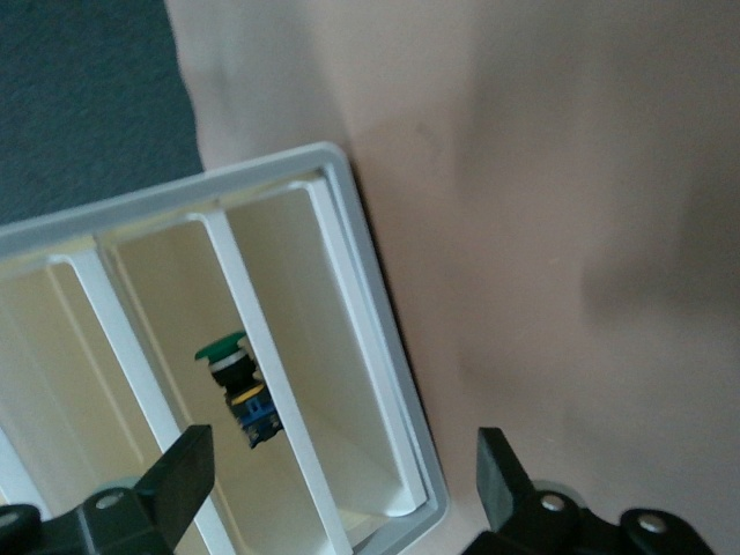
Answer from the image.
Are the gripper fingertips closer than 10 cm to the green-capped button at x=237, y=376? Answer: nope
